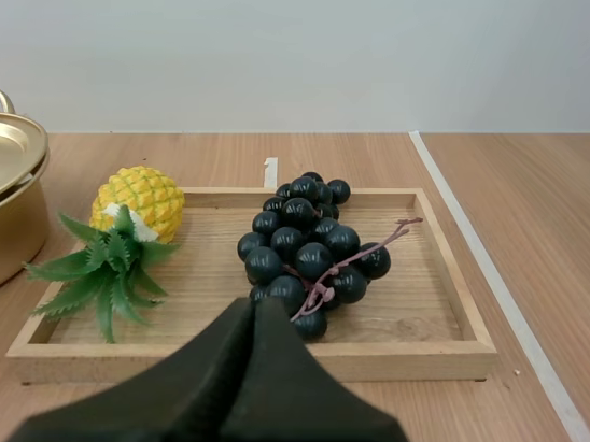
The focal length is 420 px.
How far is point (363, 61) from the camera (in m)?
0.440
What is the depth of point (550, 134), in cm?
49.2
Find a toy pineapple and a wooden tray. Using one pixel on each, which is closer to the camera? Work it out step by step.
Toy pineapple: at (138, 202), depth ≈ 26.5 cm
Wooden tray: at (432, 360), depth ≈ 22.6 cm
Comparison: 22.6 < 26.5
Closer to the camera: wooden tray
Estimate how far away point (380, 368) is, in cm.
22.8
